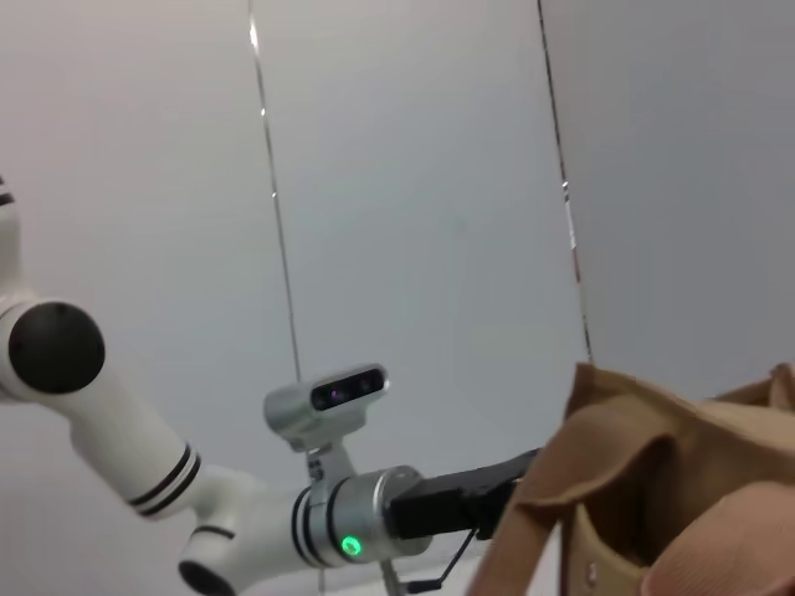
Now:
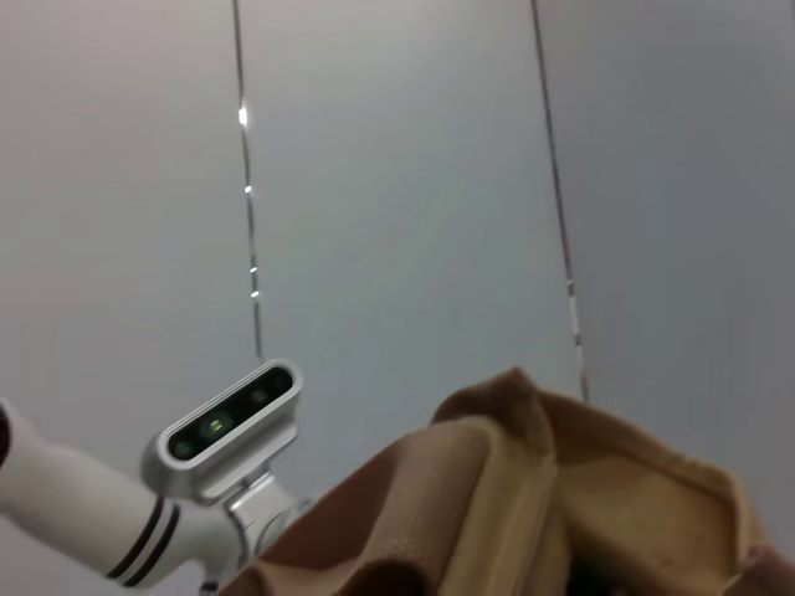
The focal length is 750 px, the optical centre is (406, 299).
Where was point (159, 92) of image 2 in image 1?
[172, 22]
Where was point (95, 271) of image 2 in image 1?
[129, 197]
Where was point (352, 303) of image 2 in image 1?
[366, 217]
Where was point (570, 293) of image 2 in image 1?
[565, 200]
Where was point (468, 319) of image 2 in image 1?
[473, 227]
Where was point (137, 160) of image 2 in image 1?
[158, 90]
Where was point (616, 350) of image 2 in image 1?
[609, 249]
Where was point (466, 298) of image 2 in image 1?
[469, 208]
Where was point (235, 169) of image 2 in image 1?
[249, 94]
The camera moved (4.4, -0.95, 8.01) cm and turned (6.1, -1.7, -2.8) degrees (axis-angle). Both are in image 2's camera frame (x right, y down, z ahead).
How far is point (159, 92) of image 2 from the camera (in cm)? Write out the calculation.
Same point in image 1: (172, 22)
Lens distortion: small
Without the rotation = (172, 22) rotated by (-6.1, 1.7, 2.8) degrees = (215, 102)
Shift in x = 215 − 159 = 56 px
Pixels from centre = 215 − 406 = -191 px
Depth = (focal length × move right − pixels from centre × move ahead) / shift = (750 × 4.4 − (-191) × 8.01) / 56 = (3300 − (-1529.91)) / 56 = 4829.91 / 56 = 86.2 cm
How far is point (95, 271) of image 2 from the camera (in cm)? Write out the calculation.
Same point in image 1: (129, 197)
Lens distortion: small
Without the rotation = (129, 197) rotated by (-6.1, 1.7, 2.8) degrees = (160, 266)
Shift in x = 160 − 95 = 65 px
Pixels from centre = 160 − 406 = -246 px
Depth = (focal length × move right − pixels from centre × move ahead) / shift = (750 × 4.4 − (-246) × 8.01) / 65 = (3300 − (-1970.46)) / 65 = 5270.46 / 65 = 81.1 cm
